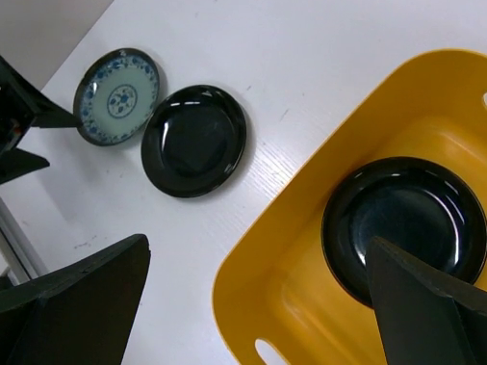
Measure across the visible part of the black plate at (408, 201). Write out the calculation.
Actual size ~ 14.7 cm
Opposite edges: (323, 244), (481, 208)
Size in pixels = sqrt((481 - 323)**2 + (244 - 208)**2) = 162 px
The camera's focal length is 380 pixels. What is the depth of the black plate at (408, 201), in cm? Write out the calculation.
Distance = focal length * actual size / size in pixels = 380 * 14.7 / 162 = 34.5 cm
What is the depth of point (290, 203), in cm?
34.4
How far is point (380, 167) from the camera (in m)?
0.370
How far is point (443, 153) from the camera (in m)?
0.391
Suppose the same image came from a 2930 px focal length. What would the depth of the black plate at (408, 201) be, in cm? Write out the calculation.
Distance = focal length * actual size / size in pixels = 2930 * 14.7 / 162 = 265.9 cm
